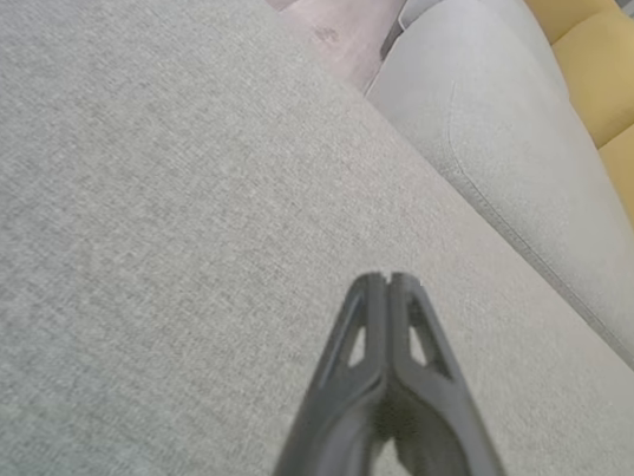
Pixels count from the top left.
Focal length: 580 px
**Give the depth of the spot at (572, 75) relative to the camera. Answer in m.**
The spot at (572, 75) appears at a camera distance of 2.055 m.

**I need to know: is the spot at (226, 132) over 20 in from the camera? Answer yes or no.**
No

